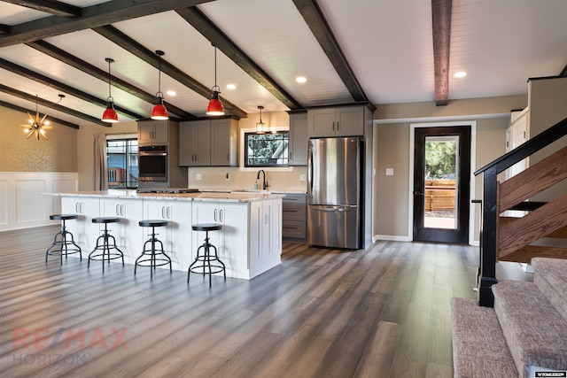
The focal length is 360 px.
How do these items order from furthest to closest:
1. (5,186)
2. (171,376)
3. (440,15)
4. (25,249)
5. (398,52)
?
(5,186), (25,249), (398,52), (440,15), (171,376)

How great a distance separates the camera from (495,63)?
454 cm

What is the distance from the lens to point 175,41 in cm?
472

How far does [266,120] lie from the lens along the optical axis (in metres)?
7.29

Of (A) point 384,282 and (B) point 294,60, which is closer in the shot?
(A) point 384,282

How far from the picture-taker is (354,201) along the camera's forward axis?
579 centimetres

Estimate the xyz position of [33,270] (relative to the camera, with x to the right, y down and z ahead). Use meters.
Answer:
(-3.03, 0.99, 4.41)

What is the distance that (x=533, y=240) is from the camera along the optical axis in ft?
8.19

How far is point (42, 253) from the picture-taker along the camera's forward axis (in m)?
5.40

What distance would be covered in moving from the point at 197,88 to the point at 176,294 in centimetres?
368

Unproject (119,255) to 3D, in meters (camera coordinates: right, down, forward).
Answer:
(-2.24, 0.90, 4.96)

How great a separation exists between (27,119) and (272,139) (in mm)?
5769

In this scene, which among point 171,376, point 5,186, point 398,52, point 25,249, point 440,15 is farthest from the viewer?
point 5,186

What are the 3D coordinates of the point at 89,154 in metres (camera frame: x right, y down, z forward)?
(-5.01, -0.89, 9.38)

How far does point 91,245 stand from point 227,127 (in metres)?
3.37

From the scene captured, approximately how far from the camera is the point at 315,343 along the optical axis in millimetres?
2529

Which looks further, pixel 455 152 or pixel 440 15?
pixel 455 152

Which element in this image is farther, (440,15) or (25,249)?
(25,249)

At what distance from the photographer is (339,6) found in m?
3.62

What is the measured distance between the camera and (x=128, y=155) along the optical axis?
8.93 metres

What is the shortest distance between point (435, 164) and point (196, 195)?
4.23 m

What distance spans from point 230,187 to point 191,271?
11.4ft

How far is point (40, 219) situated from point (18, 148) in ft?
5.54
